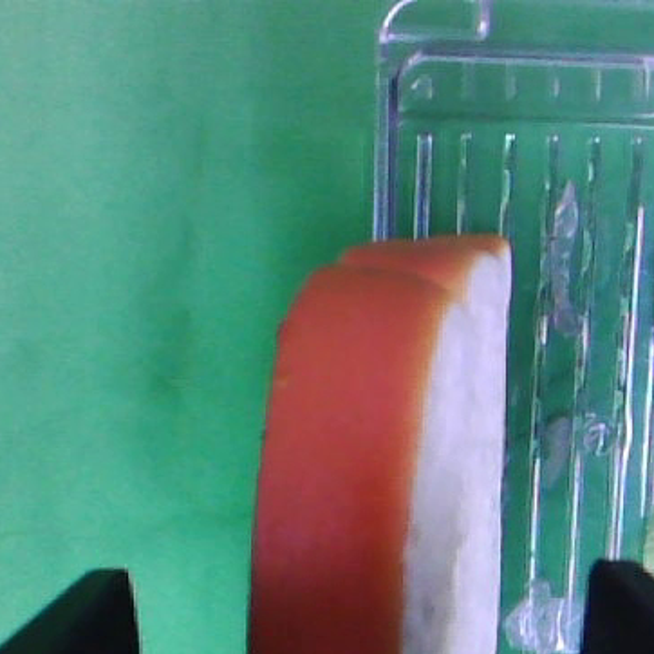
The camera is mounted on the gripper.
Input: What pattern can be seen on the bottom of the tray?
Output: It has a row of parallel raised ridges.
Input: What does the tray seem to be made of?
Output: It seems to be made of clear plastic.
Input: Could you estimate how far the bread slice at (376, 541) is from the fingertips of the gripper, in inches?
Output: 0.9 in
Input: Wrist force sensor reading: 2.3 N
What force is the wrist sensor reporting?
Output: The wrist sensor is reporting 2.3 N.
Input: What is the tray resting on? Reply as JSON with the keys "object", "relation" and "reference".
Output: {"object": "tray", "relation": "on", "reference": "green surface"}
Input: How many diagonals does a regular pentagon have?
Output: Five diagonals
